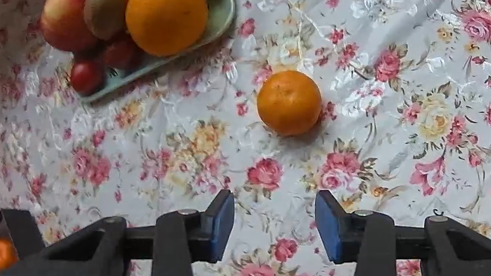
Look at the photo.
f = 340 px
In the photo, the loose mandarin at (288, 103) appears, relative to the big orange at (166, 18), more to the right.
With the box at (17, 226) as the reference, the loose mandarin at (288, 103) lies to the right in the picture.
Along the image's vertical axis, the big orange at (166, 18) is displaced from the loose mandarin at (288, 103) in this direction: up.
Along the image's vertical axis, the loose mandarin at (288, 103) is displaced from the box at (17, 226) in this direction: up.
